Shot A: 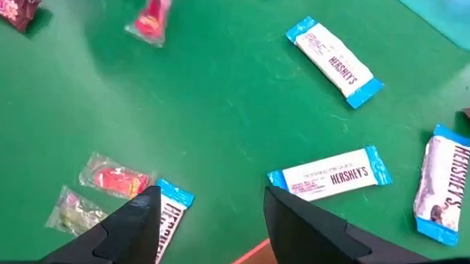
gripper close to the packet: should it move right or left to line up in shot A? right
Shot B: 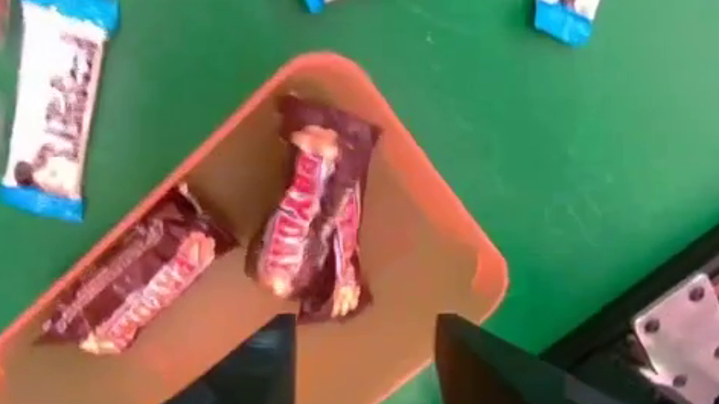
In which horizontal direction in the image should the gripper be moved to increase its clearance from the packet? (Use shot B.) left
